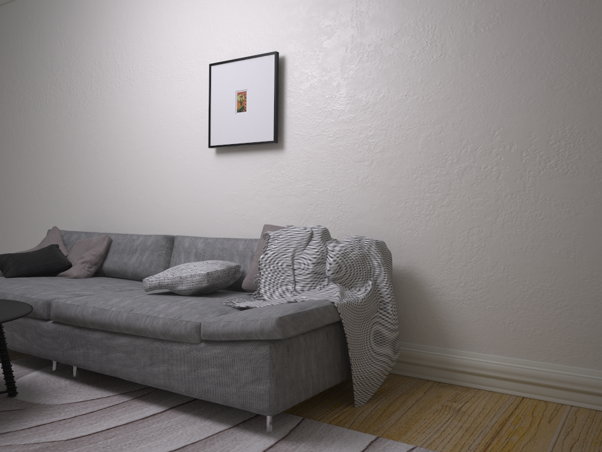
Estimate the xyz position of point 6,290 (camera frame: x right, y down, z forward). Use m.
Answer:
(-1.71, 0.38, 3.15)

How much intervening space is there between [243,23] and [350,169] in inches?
51.5

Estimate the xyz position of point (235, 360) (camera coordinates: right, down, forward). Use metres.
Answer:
(-0.26, 0.53, 2.12)

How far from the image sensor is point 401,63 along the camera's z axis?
2.95 meters

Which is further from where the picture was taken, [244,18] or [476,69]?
[244,18]

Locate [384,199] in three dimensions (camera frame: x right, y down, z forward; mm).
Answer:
(477, -151, 3014)

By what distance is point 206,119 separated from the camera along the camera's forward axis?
12.4 ft

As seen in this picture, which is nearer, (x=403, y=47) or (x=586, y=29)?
(x=586, y=29)

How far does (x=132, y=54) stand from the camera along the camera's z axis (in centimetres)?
423

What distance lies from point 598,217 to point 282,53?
2.10 metres

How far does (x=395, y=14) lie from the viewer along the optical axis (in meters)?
2.97

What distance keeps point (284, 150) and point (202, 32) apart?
115 cm

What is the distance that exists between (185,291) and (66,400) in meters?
0.73

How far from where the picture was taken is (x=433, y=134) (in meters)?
2.85

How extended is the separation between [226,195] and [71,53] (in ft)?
7.17

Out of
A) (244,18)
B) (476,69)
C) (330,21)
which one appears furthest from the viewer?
(244,18)

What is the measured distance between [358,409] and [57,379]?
5.24ft

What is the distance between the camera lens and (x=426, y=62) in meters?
2.87

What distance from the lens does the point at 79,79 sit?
4619mm

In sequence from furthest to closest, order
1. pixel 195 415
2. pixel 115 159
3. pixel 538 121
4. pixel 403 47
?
1. pixel 115 159
2. pixel 403 47
3. pixel 538 121
4. pixel 195 415

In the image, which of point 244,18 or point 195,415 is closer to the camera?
point 195,415

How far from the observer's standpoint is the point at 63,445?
2021 mm

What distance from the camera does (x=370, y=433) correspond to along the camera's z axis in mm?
2149
